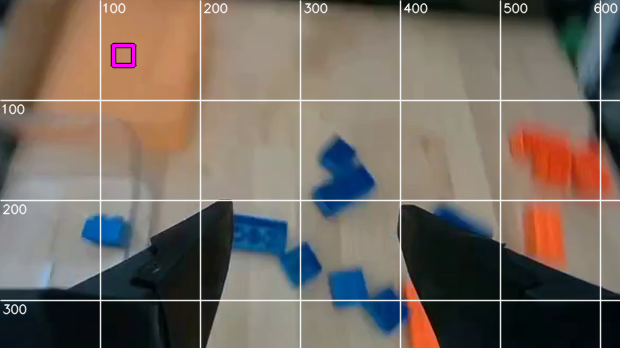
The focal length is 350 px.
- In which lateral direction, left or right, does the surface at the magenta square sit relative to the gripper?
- I'd say left.
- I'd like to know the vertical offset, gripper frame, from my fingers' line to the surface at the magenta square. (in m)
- Estimate: 0.032 m up.
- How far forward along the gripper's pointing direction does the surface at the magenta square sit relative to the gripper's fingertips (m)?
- 0.337 m from the fingertips.
